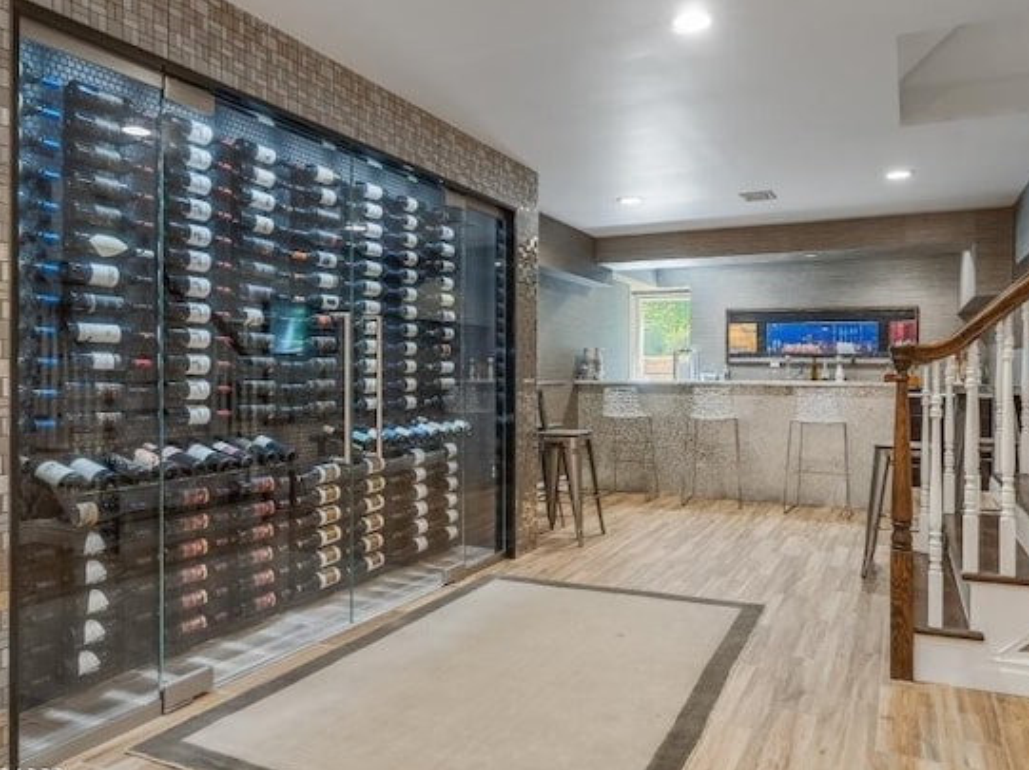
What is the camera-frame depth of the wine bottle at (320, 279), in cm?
330.4
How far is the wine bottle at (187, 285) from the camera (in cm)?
267.6
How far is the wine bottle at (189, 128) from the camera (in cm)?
264.1
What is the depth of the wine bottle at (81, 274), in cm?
232.6
